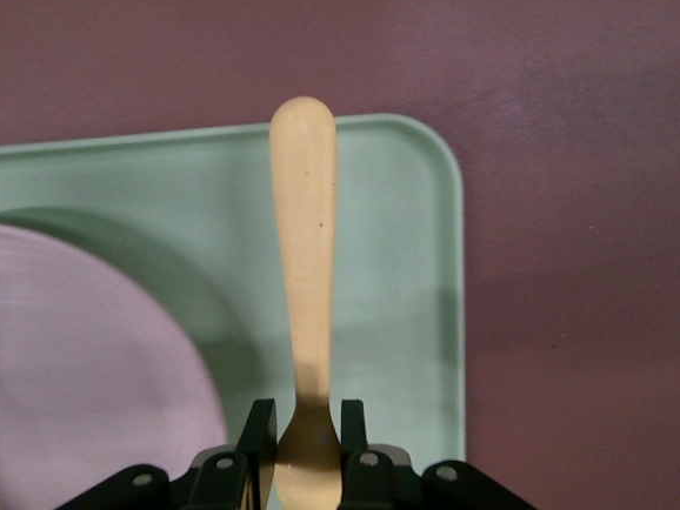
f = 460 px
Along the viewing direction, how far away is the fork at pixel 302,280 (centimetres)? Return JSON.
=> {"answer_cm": 14.0}
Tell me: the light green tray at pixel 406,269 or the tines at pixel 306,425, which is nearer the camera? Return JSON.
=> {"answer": "tines"}
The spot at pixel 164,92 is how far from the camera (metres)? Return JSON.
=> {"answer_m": 0.196}
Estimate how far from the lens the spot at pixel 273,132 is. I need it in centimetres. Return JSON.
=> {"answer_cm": 12.8}
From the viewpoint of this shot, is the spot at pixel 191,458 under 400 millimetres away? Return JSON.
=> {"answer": true}
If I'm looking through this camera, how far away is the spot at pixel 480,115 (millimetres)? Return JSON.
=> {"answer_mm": 205}
